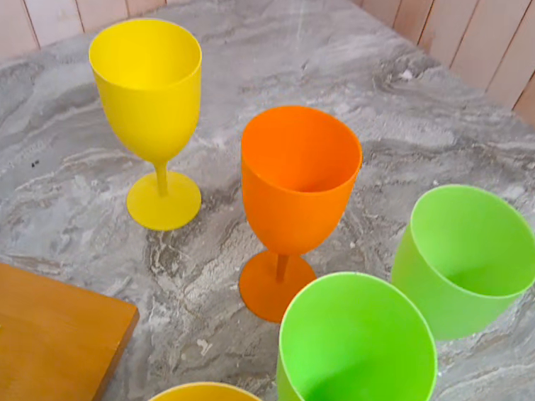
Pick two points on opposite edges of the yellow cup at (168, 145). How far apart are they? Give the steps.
Physical span ~ 18.4 cm
Opposite edges: (136, 20), (188, 222)
Span in the image = sqrt((188 - 136)**2 + (222 - 20)**2) = 209 px
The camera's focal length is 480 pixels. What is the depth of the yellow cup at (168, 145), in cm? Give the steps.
Depth = focal length * physical span / span in the image = 480 * 18.4 / 209 = 42.3 cm
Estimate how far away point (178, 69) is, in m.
0.403
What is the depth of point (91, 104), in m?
0.563
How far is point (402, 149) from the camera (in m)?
0.584
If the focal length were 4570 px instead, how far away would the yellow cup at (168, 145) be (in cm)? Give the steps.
Depth = focal length * physical span / span in the image = 4570 * 18.4 / 209 = 402.3 cm
